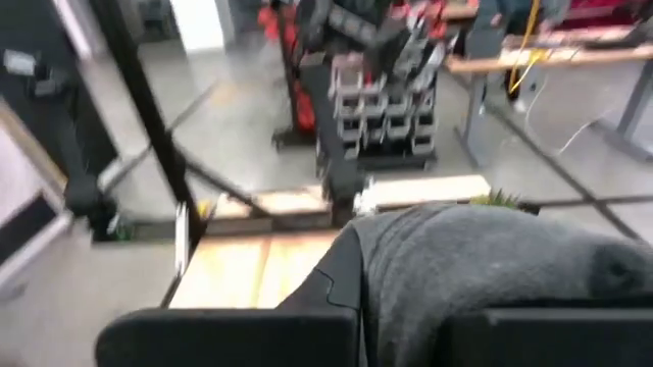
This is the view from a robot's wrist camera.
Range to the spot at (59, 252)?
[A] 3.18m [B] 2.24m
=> B
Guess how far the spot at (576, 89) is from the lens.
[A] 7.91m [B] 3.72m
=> B
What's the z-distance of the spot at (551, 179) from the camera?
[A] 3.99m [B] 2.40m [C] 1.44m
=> B
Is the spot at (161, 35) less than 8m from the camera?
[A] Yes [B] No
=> A
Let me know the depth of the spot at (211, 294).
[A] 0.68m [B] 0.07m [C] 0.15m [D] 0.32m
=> A
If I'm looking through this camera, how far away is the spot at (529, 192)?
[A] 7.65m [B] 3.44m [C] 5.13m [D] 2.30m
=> D
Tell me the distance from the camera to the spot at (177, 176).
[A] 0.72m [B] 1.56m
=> A
